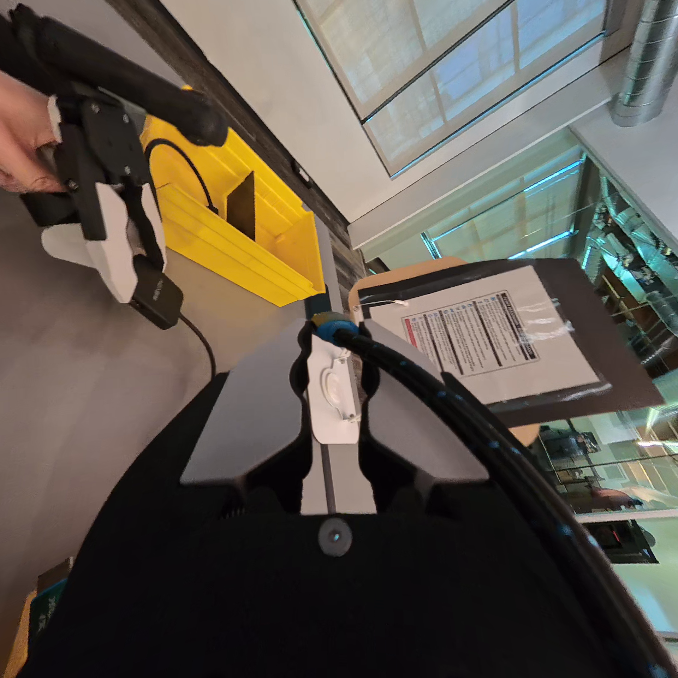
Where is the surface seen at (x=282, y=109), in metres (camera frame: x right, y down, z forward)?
(-0.499, -2.028, 2.519)

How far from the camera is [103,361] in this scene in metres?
0.281

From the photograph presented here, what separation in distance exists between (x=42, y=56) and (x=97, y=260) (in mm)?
128

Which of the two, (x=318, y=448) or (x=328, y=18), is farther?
(x=328, y=18)

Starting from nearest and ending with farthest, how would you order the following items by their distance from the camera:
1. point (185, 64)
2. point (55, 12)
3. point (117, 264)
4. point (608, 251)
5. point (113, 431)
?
point (117, 264)
point (113, 431)
point (55, 12)
point (185, 64)
point (608, 251)

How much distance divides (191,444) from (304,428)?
1.11 inches

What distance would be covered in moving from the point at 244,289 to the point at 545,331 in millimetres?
487

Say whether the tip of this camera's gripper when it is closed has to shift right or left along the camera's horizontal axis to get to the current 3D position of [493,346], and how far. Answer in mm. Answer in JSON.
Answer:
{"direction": "right", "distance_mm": 243}

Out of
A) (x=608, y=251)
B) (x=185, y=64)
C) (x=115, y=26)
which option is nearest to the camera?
(x=115, y=26)

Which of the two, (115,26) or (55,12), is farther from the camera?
(115,26)

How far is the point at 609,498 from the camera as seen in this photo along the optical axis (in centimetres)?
369.6

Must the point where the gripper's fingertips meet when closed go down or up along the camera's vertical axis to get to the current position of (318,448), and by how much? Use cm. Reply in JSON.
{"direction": "down", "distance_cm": 20.3}

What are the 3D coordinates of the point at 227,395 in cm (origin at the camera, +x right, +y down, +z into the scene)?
(-3.4, 1.7, 8.6)

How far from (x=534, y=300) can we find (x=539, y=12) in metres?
3.408

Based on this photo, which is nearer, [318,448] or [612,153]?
[318,448]

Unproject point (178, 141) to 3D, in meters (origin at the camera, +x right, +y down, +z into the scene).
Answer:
(-0.248, -0.306, 0.440)

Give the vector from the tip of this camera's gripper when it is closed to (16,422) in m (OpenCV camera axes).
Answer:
(-0.247, 0.071, 0.074)

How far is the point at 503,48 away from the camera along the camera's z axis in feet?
8.057

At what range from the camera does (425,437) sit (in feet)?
0.240

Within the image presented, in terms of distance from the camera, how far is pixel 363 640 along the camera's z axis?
0.130 feet

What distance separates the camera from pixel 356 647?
0.039m

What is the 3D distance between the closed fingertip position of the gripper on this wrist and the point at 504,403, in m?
0.373

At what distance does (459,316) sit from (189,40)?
115.23 inches

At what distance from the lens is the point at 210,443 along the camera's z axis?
7.1cm

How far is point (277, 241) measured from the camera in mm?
630

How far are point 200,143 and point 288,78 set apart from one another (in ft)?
9.536

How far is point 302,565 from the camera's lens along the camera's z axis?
4.7 centimetres
